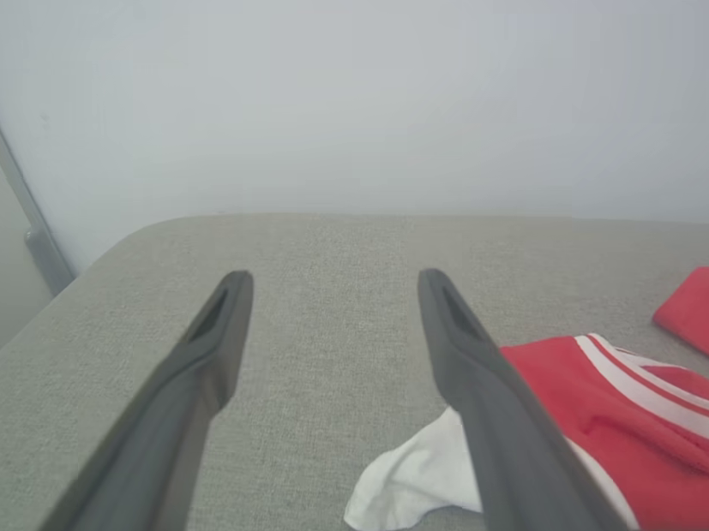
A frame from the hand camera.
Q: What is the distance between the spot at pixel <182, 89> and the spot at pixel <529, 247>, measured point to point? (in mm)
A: 529
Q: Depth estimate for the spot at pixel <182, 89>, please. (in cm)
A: 60.3
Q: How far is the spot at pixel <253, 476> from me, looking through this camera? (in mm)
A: 232
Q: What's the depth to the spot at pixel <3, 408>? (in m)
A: 0.290
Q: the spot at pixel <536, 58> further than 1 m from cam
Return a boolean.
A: false
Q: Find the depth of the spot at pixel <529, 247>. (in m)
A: 0.403
